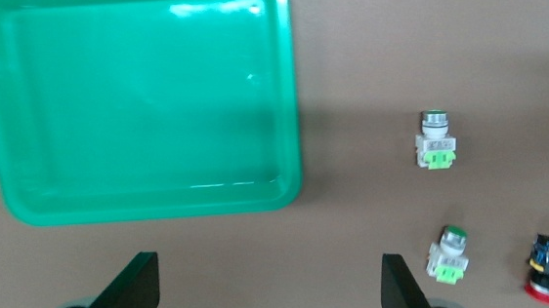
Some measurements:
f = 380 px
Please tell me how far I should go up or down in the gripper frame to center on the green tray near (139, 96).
2.6 in up

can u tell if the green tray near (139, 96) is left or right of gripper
left

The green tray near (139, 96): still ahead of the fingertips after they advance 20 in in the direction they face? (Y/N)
N

